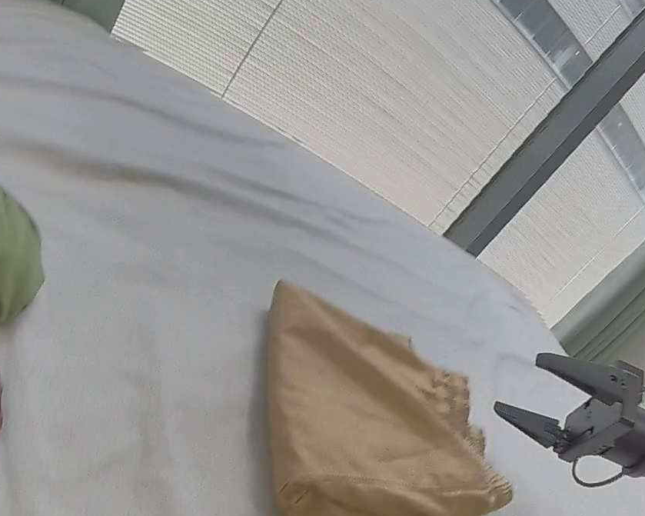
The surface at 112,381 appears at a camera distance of 25.0 cm.
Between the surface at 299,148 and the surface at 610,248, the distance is 144.2 cm.
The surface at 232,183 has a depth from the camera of 61.2 cm.
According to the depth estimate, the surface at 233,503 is 22.5 cm from the camera.
